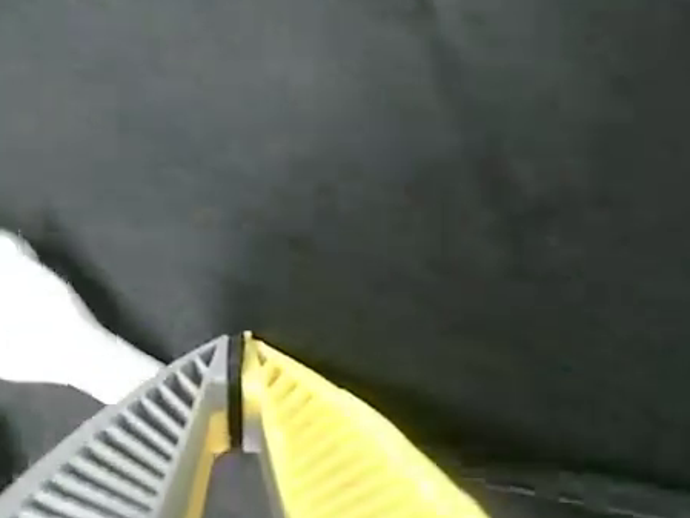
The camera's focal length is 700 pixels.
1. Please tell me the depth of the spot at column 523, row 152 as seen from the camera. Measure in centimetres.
About 10.6 centimetres.
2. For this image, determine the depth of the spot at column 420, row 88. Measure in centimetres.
About 10.8 centimetres.
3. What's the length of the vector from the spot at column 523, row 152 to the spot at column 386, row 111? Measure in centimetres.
About 2.2 centimetres.
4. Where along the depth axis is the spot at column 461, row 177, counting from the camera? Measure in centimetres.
About 11.2 centimetres.
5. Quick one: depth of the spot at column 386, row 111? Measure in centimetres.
About 11.2 centimetres.
